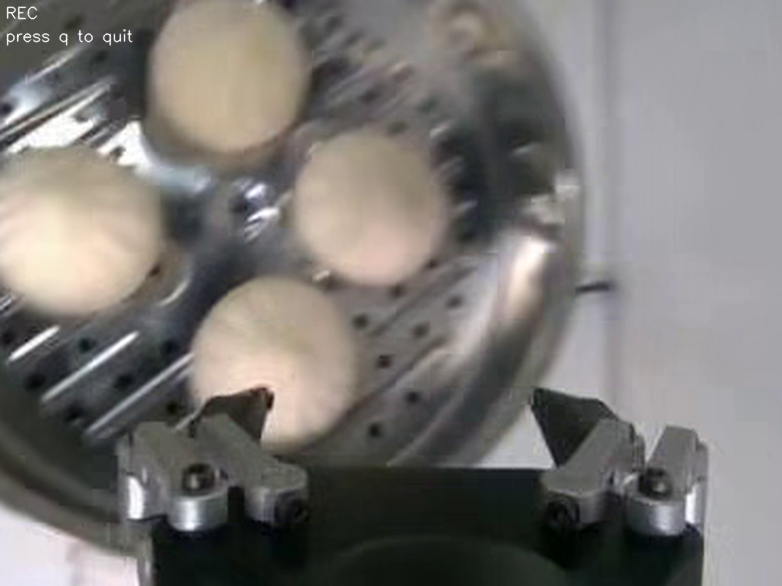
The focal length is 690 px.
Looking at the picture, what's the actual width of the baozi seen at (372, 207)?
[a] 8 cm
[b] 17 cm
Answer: a
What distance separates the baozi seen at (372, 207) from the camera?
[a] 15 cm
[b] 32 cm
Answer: b
